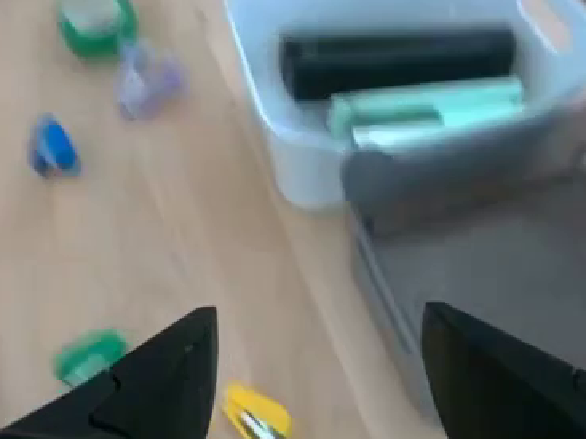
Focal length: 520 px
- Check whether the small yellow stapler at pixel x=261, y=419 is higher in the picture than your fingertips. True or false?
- False
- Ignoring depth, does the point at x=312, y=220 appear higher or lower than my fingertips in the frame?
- Higher
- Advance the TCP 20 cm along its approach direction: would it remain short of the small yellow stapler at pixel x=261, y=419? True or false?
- False
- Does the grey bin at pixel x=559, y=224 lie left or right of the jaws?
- Right
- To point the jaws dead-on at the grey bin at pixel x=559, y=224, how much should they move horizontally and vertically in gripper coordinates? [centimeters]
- Right by 16.5 cm; down by 4.7 cm
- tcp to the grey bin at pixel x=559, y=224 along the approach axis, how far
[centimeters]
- Roughly 19.9 cm
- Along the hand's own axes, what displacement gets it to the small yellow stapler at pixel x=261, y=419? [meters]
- Left by 0.015 m; down by 0.118 m; forward by 0.111 m
